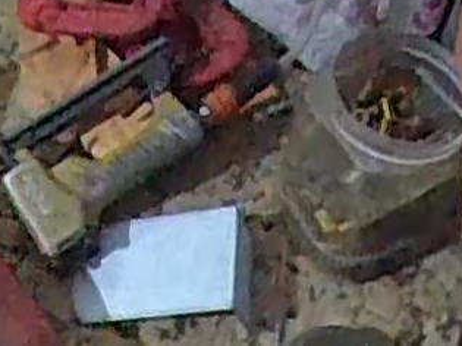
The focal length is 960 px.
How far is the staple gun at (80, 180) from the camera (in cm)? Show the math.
Edge pixels: (16, 212), (182, 104)
True size ≈ 17.1 cm
Size in the image = √((182 - 16)² + (212 - 104)²) = 198 px
Distance = focal length · true size / size in the image = 960 · 17.1 / 198 = 82.9 cm
